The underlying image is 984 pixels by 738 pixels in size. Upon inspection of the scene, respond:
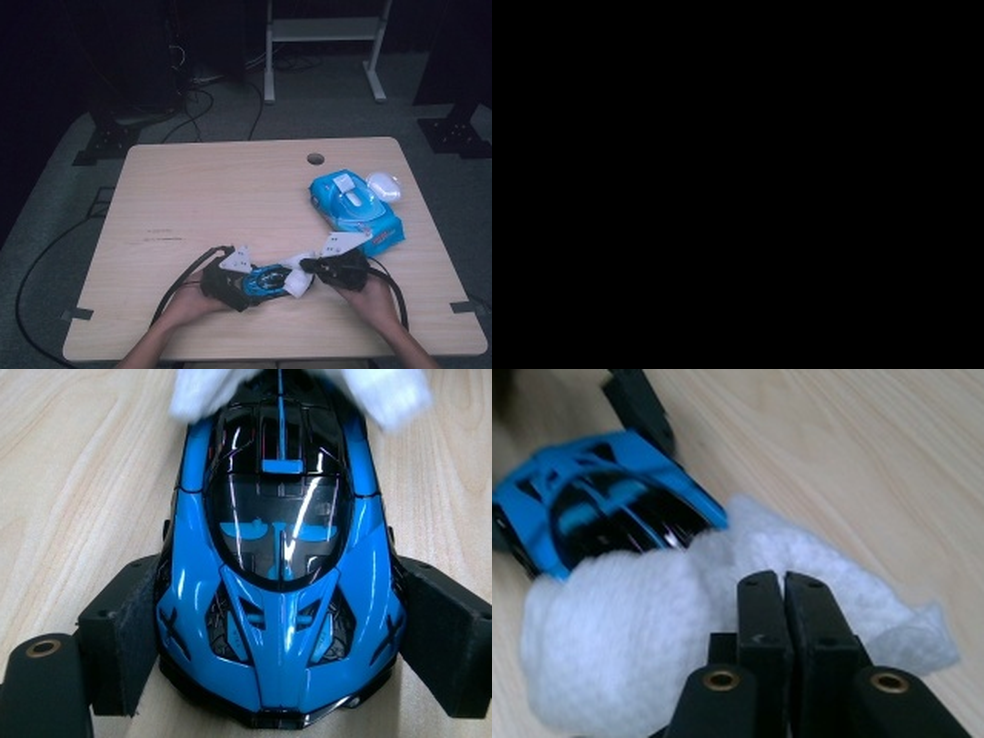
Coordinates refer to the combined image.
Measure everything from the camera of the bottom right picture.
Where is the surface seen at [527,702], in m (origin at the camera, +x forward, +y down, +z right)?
(0.137, 0.046, -0.066)

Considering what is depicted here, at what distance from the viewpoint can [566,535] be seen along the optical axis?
0.150 metres

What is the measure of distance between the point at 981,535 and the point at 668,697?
151 millimetres

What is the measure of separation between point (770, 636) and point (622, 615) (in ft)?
0.150

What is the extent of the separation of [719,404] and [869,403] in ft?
0.256

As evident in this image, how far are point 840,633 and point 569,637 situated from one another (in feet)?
0.225

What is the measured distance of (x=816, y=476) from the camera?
0.202m

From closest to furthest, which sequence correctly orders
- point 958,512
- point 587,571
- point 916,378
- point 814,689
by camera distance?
point 814,689, point 587,571, point 958,512, point 916,378

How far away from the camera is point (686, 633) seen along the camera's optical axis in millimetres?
97

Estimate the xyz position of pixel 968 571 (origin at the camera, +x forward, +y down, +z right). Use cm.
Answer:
(17.4, 0.7, 8.9)

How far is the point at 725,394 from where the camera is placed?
0.235 meters

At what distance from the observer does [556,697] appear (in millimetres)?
109

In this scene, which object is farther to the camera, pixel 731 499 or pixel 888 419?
pixel 888 419

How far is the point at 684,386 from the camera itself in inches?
9.35

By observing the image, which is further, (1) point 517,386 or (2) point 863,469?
(1) point 517,386

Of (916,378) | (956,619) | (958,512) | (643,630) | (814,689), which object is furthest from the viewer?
(916,378)

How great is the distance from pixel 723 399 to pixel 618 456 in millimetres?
85

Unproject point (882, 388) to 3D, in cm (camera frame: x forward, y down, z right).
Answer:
(24.3, -8.8, 7.7)

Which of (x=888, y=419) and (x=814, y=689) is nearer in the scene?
(x=814, y=689)

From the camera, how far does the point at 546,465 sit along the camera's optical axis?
0.166 meters

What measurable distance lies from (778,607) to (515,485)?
12.1cm

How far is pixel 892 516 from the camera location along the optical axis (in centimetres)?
18.9

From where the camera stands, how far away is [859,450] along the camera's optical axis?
0.213m
